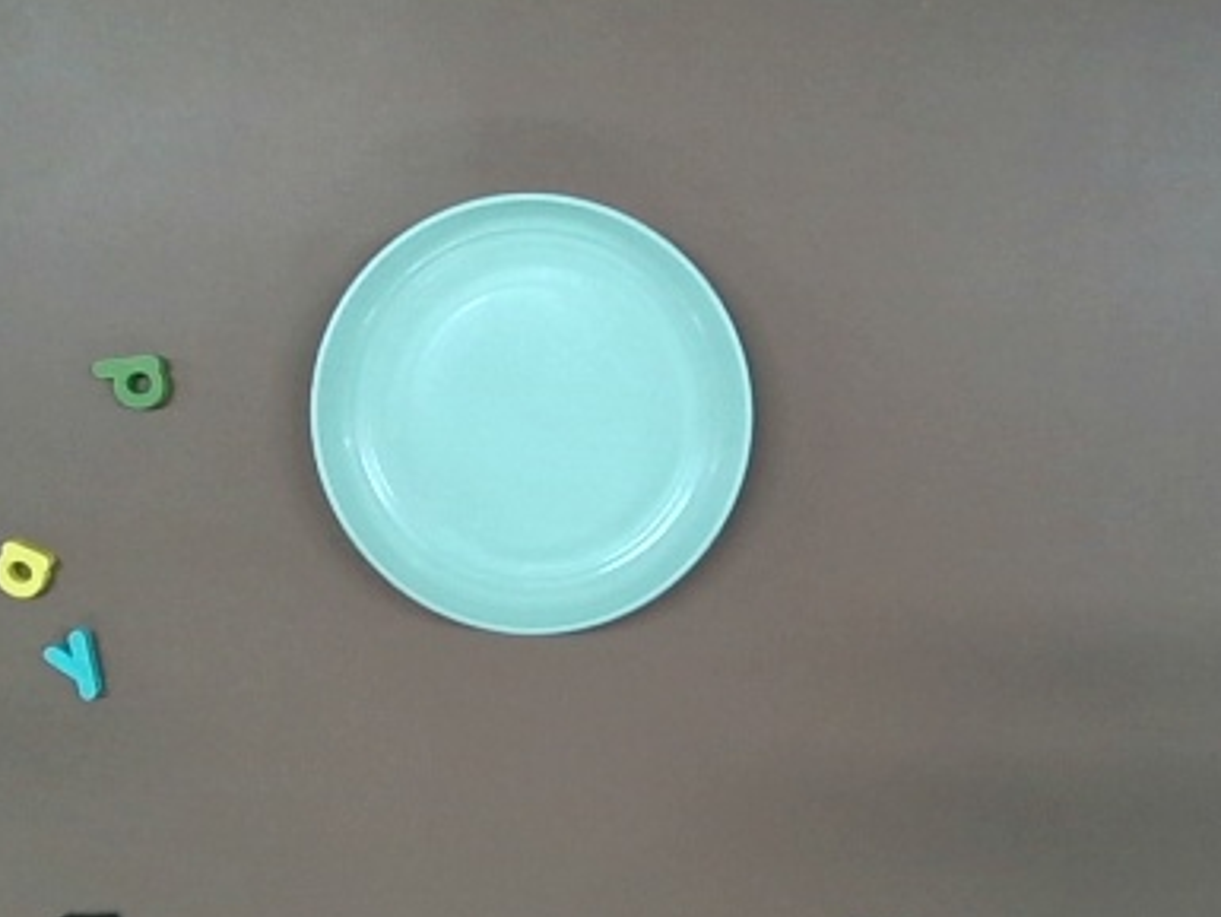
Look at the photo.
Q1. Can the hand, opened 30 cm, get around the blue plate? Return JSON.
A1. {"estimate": true}

